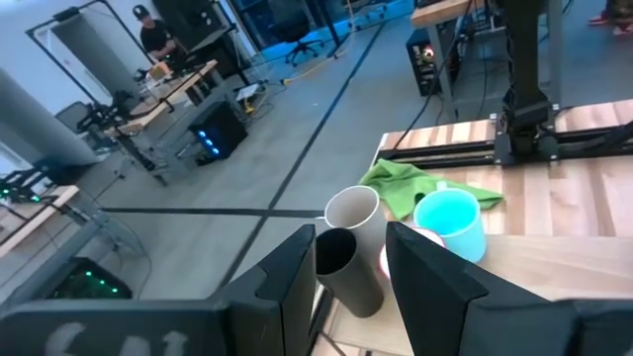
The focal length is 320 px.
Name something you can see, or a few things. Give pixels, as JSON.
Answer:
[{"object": "black cup", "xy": [339, 259]}]

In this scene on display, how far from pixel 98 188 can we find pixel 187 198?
2516 millimetres

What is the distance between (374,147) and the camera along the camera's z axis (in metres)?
2.567

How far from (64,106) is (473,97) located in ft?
17.486

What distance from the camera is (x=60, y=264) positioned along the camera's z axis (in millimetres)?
2263

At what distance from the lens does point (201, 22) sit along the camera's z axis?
4399 millimetres

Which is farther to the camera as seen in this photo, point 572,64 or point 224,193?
point 224,193

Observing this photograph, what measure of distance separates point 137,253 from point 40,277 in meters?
0.790

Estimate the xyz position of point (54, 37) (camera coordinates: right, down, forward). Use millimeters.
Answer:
(-2800, -1524, 3351)

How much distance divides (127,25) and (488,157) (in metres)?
4.645

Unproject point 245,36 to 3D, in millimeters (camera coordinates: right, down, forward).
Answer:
(-1310, -2568, 5643)

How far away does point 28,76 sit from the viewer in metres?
4.227

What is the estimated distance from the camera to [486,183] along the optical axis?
0.748 meters

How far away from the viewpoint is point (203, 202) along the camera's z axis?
124.16 inches

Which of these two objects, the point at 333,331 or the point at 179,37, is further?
the point at 179,37

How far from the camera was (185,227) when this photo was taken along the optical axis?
9.615 ft

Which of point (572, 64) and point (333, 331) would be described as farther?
point (572, 64)

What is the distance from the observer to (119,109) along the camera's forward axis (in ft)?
10.821
